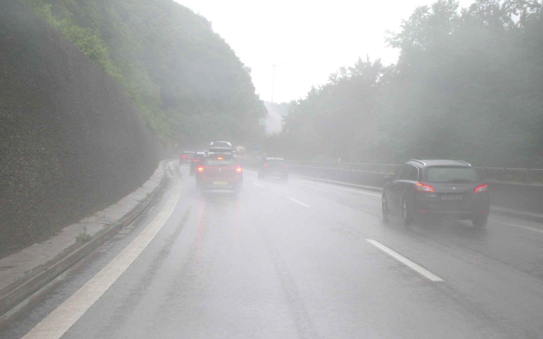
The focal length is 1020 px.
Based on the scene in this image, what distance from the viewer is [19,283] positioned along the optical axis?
10891 millimetres

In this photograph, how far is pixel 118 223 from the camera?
64.5 ft

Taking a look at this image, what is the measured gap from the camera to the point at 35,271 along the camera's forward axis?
1233cm

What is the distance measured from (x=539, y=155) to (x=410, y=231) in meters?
43.1

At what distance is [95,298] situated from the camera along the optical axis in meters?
11.0

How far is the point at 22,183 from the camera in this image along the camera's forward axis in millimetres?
14815

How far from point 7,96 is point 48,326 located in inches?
287

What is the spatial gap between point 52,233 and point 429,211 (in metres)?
8.12

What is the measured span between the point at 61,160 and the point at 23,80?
212 centimetres

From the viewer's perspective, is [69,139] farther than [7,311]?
Yes

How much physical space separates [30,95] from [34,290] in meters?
7.04

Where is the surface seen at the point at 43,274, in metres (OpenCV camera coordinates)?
(-2.66, 1.22, 11.88)

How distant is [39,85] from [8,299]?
30.1ft

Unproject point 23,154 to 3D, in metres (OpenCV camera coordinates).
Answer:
(-3.79, -0.22, 15.53)

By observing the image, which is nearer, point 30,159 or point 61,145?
point 30,159

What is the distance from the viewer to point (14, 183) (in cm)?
1433

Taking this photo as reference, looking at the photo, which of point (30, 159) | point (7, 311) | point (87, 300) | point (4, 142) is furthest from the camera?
point (30, 159)

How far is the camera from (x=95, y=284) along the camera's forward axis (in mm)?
11755

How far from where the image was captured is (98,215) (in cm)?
2138

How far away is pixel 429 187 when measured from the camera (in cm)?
2049

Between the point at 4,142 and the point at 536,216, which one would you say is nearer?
the point at 4,142

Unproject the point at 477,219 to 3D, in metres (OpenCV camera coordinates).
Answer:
(4.08, 0.98, 20.21)

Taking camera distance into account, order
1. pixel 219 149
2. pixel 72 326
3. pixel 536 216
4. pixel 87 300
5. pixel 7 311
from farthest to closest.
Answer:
pixel 219 149, pixel 536 216, pixel 87 300, pixel 7 311, pixel 72 326
